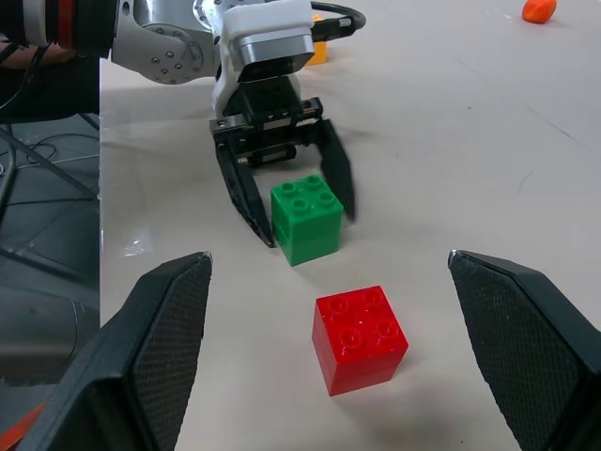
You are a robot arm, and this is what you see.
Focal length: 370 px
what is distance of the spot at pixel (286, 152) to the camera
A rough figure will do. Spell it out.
Twenty-seven centimetres.
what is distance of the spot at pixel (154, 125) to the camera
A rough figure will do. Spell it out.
Thirty-one centimetres.
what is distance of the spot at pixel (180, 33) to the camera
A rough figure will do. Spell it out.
Twenty-five centimetres.
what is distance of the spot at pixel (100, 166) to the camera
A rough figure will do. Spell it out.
Twenty-seven centimetres.
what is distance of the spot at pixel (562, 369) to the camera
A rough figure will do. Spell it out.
Six centimetres.
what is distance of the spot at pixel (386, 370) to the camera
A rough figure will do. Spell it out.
Fifteen centimetres.
